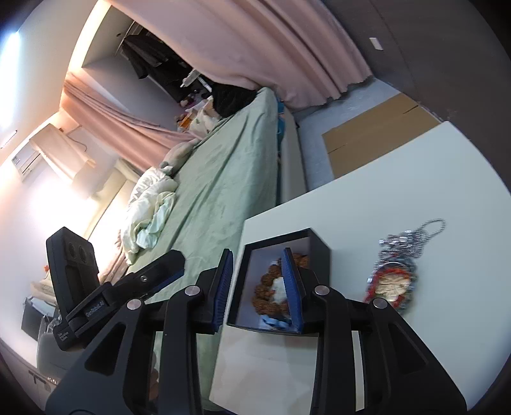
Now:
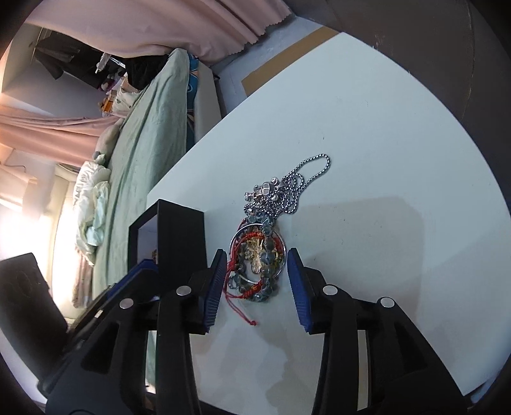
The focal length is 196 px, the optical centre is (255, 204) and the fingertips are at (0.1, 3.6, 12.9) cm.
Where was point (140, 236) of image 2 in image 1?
[252, 257]
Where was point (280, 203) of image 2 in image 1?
[410, 249]
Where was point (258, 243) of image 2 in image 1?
[394, 278]
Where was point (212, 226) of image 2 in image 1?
[339, 262]
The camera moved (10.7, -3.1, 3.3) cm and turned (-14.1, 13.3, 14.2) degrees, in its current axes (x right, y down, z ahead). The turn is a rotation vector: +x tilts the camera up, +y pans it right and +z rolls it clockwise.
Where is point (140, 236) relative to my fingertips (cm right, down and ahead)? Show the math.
Match in image 1: (252, 257)
Lens distortion: too large to triangulate
Depth by eye ~ 24.5 cm
Right of the camera ~ -16.6 cm
Down from the camera ~ 4.6 cm
From the fingertips = (right, down, depth) - fingertips = (-16.6, 4.6, 24.5) - (0.1, 3.6, 12.9) = (-16.7, 1.0, 11.6) cm
Between the fingers? no
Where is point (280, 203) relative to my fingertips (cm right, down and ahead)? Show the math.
Match in image 1: (410, 249)
Lens distortion: too large to triangulate
Depth by eye ~ 16.3 cm
Right of the camera = (x - centre x) * depth / focal length = (280 - 255) * 16.3 / 196 = 2.1 cm
Down from the camera = (y - centre y) * depth / focal length = (203 - 204) * 16.3 / 196 = -0.1 cm
From the fingertips = (right, down, depth) - fingertips = (2.1, -0.1, 16.3) - (0.1, 3.6, 12.9) = (2.0, -3.7, 3.4) cm
Between the fingers? no
